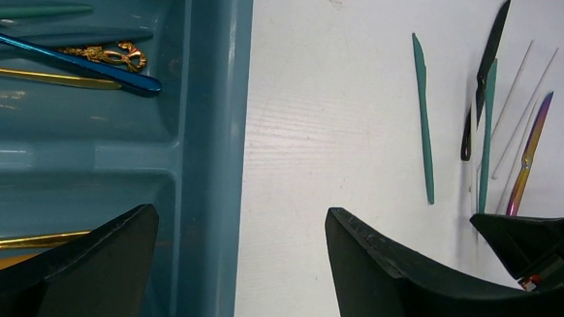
Input: Suppose a hand presses on the camera-view left side of the plain gold handle @ x=7, y=244 and shoves it sideways; will the plain gold handle @ x=7, y=244 go away from the gripper or toward the gripper?
Output: Toward the gripper
Input: If you convert top-origin pixel y to y-up coordinates using y' = height - y, which has the larger y', the blue utensil @ x=55, y=53 or the plain gold handle @ x=7, y=244?
Output: The blue utensil
Input: To remove the blue utensil @ x=55, y=53 from the shot by discarding one half, left or right, which half goes?
Output: Left
Input: Assuming grippers parked at each side edge of the image and the closer one picks things up, will the left gripper pick up the blue utensil @ x=55, y=53?
Output: Yes
